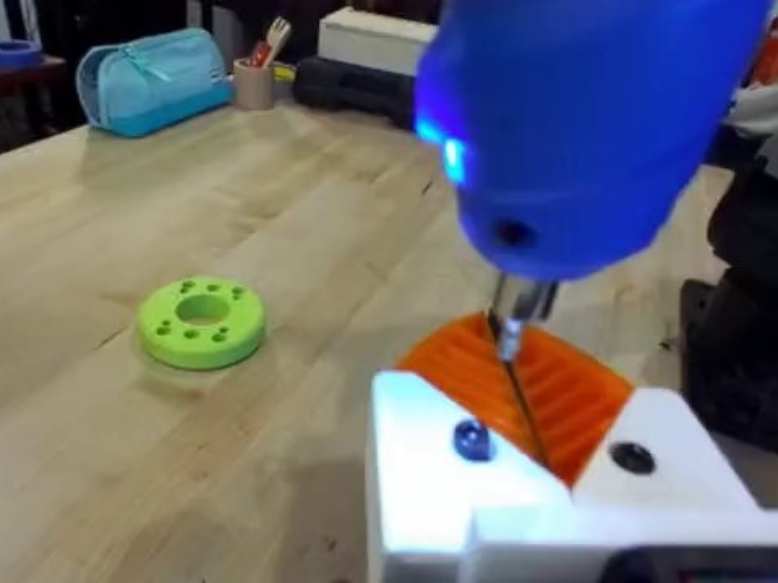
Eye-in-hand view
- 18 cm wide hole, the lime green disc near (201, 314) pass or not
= yes
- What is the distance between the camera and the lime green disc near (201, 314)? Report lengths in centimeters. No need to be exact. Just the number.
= 44
